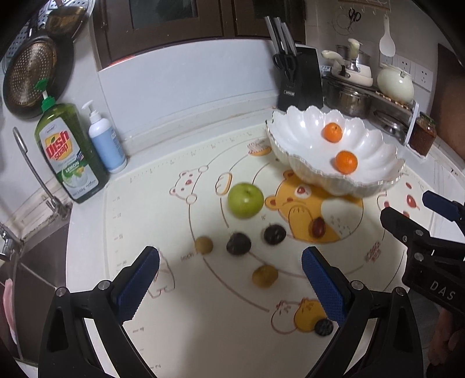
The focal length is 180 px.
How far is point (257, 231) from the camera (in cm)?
23.3
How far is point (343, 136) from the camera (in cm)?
35.2
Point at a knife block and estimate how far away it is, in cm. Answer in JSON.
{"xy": [302, 93], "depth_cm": 45.1}
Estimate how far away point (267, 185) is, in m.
0.292
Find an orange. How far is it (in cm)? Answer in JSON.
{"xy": [346, 163], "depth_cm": 26.3}
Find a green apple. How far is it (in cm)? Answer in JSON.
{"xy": [246, 198], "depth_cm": 22.2}
